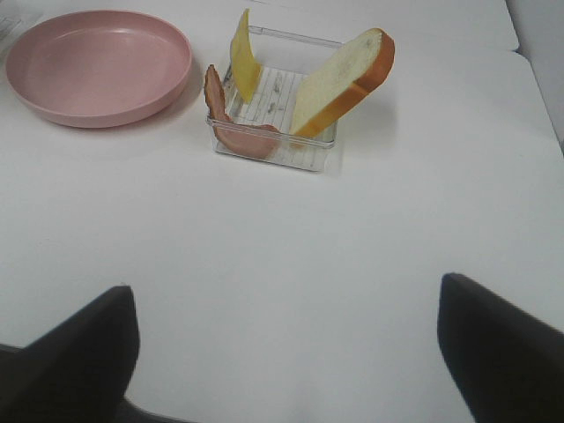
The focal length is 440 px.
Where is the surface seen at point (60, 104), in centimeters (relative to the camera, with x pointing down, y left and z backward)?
(-10.1, 24.5, -49.2)

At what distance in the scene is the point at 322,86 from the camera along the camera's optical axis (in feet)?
1.562

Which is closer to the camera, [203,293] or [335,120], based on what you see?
[203,293]

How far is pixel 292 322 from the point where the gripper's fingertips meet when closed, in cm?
25.3

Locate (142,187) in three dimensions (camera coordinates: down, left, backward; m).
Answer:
(-0.008, 0.138, -0.438)

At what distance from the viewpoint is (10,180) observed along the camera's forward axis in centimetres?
42.8

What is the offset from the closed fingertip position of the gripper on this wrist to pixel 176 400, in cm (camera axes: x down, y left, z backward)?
(11.6, 7.6, -19.8)

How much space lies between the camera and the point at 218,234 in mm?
410

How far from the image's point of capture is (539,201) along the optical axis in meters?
0.478

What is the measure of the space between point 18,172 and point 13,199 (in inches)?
1.35

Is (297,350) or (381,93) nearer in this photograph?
(297,350)

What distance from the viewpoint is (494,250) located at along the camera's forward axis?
1.411 ft

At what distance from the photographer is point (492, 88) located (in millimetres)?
602

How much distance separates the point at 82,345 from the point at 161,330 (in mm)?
273

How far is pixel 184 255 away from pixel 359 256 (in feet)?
0.527

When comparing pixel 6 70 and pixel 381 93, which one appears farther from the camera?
pixel 381 93

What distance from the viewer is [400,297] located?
0.387m

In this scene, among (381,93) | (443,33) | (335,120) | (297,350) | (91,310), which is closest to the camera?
(91,310)

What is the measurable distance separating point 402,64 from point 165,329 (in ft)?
1.547

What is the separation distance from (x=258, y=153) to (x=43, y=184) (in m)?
0.212

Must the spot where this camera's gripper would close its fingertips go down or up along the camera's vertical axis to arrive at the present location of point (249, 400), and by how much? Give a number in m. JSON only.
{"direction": "down", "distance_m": 0.118}

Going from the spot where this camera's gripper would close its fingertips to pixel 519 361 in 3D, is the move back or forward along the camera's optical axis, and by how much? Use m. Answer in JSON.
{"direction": "back", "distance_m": 0.034}

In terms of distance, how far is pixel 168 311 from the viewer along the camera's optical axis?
1.178 ft

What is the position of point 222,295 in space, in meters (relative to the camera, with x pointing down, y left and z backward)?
(0.085, 0.050, -0.372)

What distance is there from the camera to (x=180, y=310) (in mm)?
360

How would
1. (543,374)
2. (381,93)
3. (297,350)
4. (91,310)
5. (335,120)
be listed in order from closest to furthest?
(543,374) → (91,310) → (297,350) → (335,120) → (381,93)

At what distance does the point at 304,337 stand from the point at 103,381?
27.2 centimetres
